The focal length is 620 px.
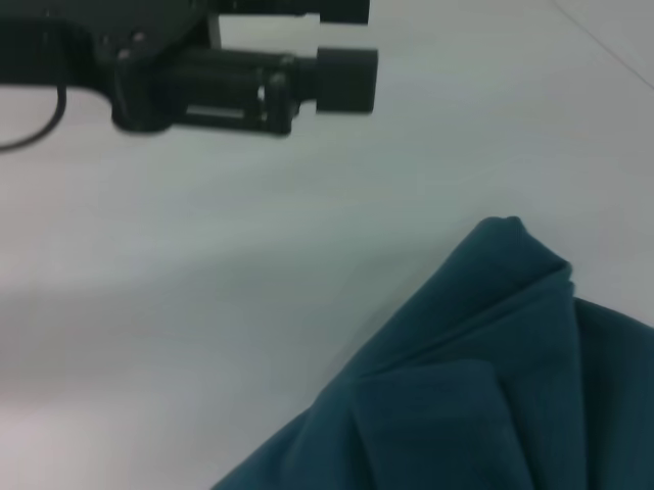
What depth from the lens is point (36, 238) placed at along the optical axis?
0.335m

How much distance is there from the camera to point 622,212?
0.345 meters

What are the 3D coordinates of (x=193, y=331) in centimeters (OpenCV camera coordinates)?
(-6.8, 4.1, 30.2)

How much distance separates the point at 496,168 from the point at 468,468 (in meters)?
0.205

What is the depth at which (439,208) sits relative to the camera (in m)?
0.348

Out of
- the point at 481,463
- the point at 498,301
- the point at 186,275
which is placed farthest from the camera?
the point at 186,275

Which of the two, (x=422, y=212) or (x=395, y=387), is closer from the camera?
(x=395, y=387)

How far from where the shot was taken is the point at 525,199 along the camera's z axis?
0.351 meters

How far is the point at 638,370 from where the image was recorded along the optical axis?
0.816ft

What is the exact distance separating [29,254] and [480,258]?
23.3 cm

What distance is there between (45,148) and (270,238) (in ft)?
0.502

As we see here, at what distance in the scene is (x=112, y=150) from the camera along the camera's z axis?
1.225 feet

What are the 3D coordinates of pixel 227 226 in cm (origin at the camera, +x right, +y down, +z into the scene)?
(-5.8, -1.2, 34.0)

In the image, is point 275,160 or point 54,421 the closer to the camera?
point 54,421

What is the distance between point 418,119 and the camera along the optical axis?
1.283 ft

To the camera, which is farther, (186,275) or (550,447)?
(186,275)

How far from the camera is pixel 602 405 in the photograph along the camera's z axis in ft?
0.784

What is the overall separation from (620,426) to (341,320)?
0.426ft

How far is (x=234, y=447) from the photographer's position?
0.884ft

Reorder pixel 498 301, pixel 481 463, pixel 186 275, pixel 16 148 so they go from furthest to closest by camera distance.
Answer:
pixel 16 148 → pixel 186 275 → pixel 498 301 → pixel 481 463

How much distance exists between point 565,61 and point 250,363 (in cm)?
29.8

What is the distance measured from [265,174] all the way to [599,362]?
206 mm

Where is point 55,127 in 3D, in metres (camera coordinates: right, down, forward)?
(-0.171, -0.074, 0.385)
